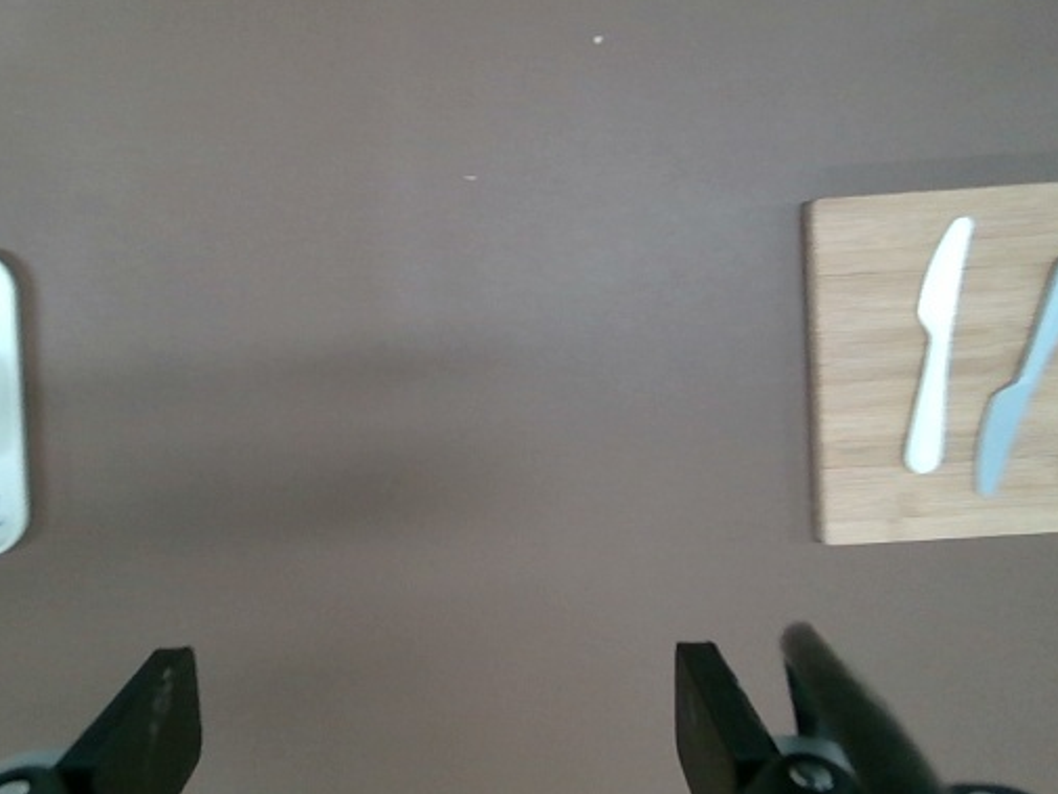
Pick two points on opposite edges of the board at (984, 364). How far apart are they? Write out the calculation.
True size ≈ 23.7 cm
Edges: (975, 189), (994, 532)
Size in the image = sqrt((994 - 975)^2 + (532 - 189)^2) = 344 px
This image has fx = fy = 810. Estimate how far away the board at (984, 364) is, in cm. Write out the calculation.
Distance from the camera = focal length * true size / size in the image = 810 * 23.7 / 344 = 55.8 cm
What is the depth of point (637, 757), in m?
0.59
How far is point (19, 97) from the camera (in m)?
0.56
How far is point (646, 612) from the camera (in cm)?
57.9
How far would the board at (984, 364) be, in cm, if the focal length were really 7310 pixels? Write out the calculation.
Distance from the camera = focal length * true size / size in the image = 7310 * 23.7 / 344 = 503.6 cm
